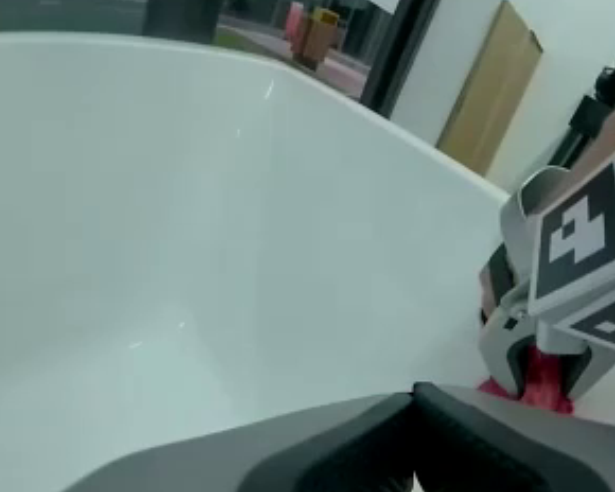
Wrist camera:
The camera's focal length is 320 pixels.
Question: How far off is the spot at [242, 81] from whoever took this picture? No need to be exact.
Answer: Roughly 43 centimeters.

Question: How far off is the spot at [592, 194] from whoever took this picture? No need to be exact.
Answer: Roughly 9 centimeters.

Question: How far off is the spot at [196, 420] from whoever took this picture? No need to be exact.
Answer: Roughly 45 centimeters.

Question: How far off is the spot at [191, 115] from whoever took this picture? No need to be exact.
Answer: Roughly 42 centimeters.

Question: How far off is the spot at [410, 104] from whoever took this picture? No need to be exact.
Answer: Roughly 114 centimeters.

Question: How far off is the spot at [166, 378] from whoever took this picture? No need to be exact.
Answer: Roughly 48 centimeters.

